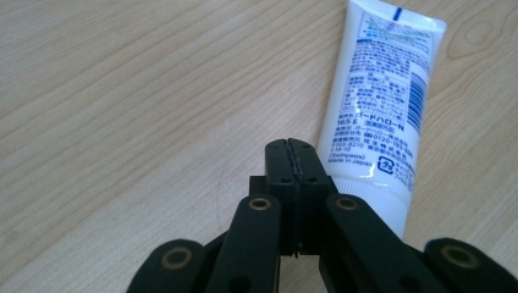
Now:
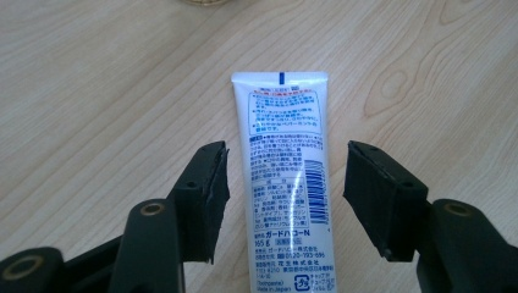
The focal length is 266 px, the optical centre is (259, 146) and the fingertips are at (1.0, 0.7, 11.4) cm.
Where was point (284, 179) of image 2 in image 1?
[387, 77]
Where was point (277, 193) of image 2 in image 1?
[378, 85]
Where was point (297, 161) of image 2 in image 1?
[404, 70]
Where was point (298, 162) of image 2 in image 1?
[405, 71]
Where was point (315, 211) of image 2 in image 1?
[412, 116]
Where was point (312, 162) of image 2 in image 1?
[417, 77]
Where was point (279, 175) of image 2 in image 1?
[383, 72]
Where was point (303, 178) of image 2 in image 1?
[407, 85]
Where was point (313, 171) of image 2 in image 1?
[417, 84]
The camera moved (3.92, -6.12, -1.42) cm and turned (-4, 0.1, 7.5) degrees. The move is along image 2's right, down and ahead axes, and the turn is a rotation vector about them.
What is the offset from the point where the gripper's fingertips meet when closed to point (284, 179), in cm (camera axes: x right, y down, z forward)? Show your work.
Same point in image 1: (387, 77)
Lens distortion: small
With the camera's turn undone = (387, 77) rotated by (4, -0.1, -7.5) degrees = (378, 40)
Parallax in y = 40 - 179 = -139 px
Pixels from centre = 40 - 146 = -106 px
Depth = (focal length * move down - pixels from centre * move ahead) / parallax = (266 * (-6.12) - (-106) * (-1.42)) / (-139) = (-1627.92 - 150.52) / (-139) = -1778.44 / (-139) = 12.8 cm
Right of the camera = (x - centre x) * depth / focal length = (284 - 259) * 12.8 / 266 = 1.2 cm
Down from the camera = (y - centre y) * depth / focal length = (179 - 146) * 12.8 / 266 = 1.6 cm
Offset = (right, down, depth) - fingertips = (1.2, 1.6, 12.8) - (1.0, 0.7, 11.4) = (0.2, 0.9, 1.4) cm
Would the fingertips close on that exact spot? maybe
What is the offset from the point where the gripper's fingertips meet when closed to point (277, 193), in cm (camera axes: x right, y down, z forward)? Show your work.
Same point in image 1: (378, 85)
Lens distortion: small
With the camera's turn undone = (378, 85) rotated by (4, -0.1, -7.5) degrees = (370, 50)
Parallax in y = 50 - 193 = -143 px
Pixels from centre = 50 - 146 = -96 px
Depth = (focal length * move down - pixels from centre * move ahead) / parallax = (266 * (-6.12) - (-96) * (-1.42)) / (-143) = (-1627.92 - 136.32) / (-143) = -1764.24 / (-143) = 12.3 cm
Right of the camera = (x - centre x) * depth / focal length = (277 - 259) * 12.3 / 266 = 0.8 cm
Down from the camera = (y - centre y) * depth / focal length = (193 - 146) * 12.3 / 266 = 2.2 cm
Offset = (right, down, depth) - fingertips = (0.8, 2.2, 12.3) - (1.0, 0.7, 11.4) = (-0.2, 1.5, 0.9) cm
Would the fingertips close on that exact spot? maybe
